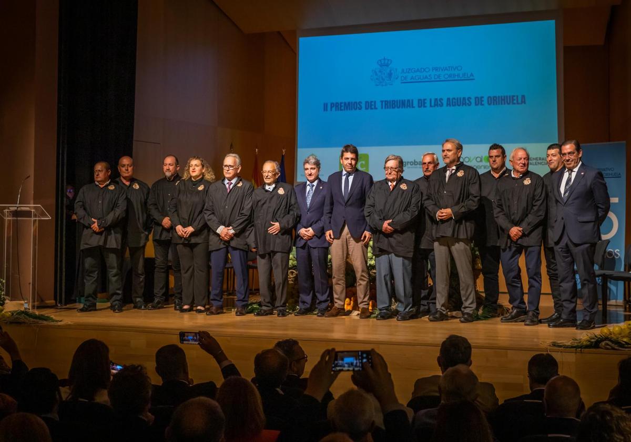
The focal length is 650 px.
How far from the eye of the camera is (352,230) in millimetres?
5906

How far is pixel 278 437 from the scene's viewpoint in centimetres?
211

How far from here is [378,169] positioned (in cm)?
855

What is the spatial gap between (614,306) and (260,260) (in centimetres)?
418

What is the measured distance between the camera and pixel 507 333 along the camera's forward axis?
15.9 feet

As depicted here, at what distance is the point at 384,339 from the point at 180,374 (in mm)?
1927

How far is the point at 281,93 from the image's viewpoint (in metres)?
11.2

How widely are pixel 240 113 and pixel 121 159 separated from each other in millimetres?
3999

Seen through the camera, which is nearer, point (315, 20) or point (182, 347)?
point (182, 347)

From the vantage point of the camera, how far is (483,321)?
5625 mm

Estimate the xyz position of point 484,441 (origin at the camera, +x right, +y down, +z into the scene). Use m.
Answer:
(0.44, 0.57, 1.68)

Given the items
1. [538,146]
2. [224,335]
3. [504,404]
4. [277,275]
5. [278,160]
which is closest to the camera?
[504,404]

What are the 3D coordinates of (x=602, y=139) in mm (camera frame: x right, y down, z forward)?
(4432, -1253, 10031)

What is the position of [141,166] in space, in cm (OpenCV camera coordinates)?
(-225, -71, 839)

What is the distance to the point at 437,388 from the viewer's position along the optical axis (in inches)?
120

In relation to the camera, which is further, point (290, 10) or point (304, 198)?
point (290, 10)

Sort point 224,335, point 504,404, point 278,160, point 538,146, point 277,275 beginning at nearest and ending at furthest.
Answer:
1. point 504,404
2. point 224,335
3. point 277,275
4. point 538,146
5. point 278,160

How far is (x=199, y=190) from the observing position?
631cm

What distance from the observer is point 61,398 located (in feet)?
9.28

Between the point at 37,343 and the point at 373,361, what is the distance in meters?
4.12

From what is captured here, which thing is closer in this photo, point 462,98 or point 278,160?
point 462,98

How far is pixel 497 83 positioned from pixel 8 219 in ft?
19.4

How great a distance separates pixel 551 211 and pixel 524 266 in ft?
11.4
